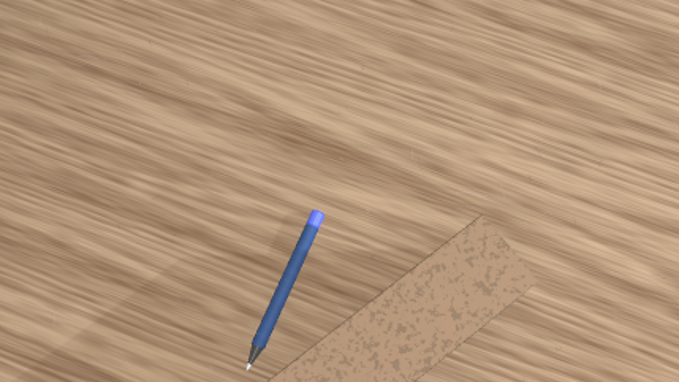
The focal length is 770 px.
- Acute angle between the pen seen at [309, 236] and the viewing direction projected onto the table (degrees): 27°
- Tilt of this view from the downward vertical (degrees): 18°
